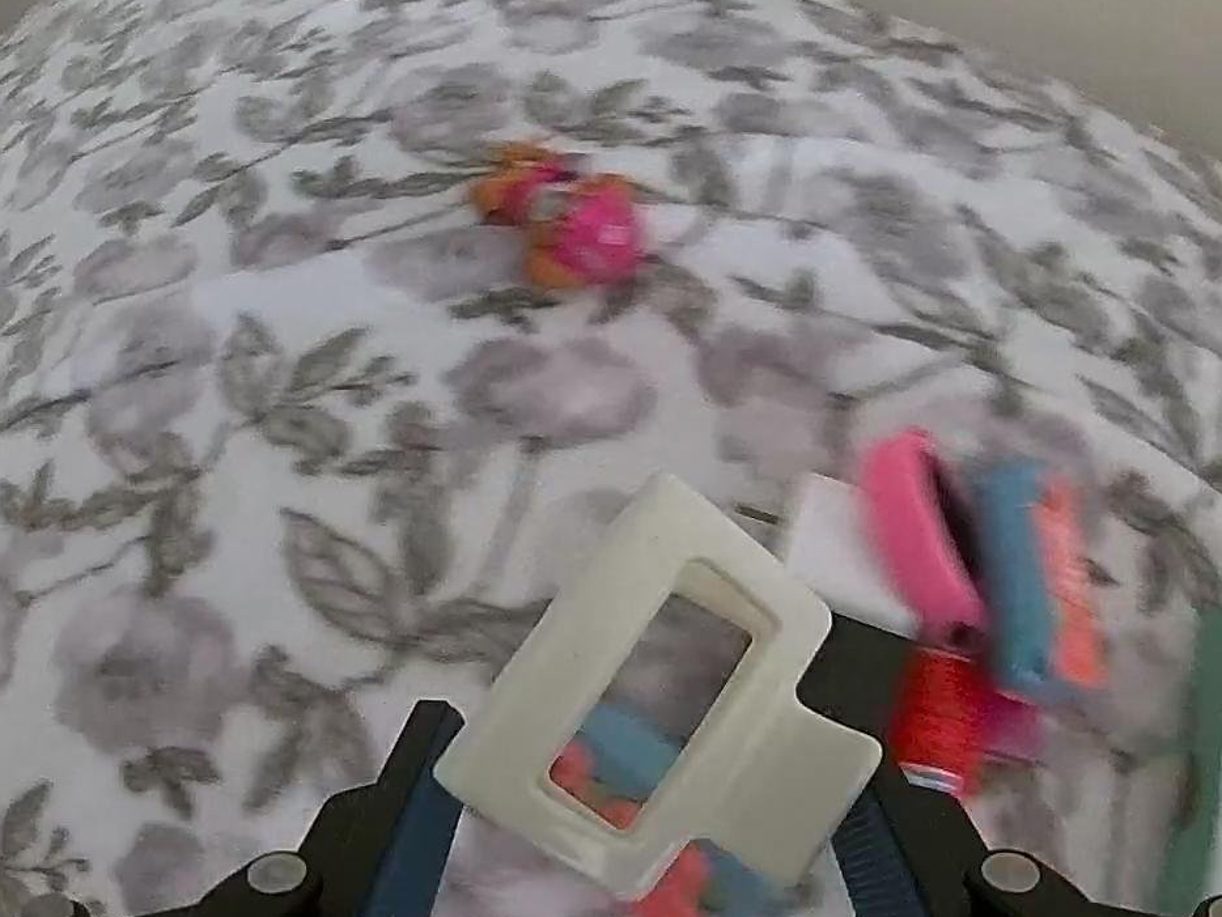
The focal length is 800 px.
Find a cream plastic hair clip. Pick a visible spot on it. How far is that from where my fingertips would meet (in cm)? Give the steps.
Where the fingertips would meet: pixel (632, 724), depth ≈ 13.1 cm
Cream plastic hair clip: pixel (764, 781), depth ≈ 10.4 cm
Forward = object depth - fingertip depth = 10.4 - 13.1 = -2.7 cm
Right of the fingertips ≈ 1.8 cm
Down from the fingertips ≈ 0.1 cm
Straight-line distance = √(forward² + right² + down²) = √((-2.7)² + 1.8² + 0.1²) = 3.2 cm
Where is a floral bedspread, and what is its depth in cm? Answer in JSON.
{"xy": [153, 433], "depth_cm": 25.9}
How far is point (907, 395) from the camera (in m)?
0.265
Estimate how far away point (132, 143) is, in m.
0.340
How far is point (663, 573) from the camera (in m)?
0.104
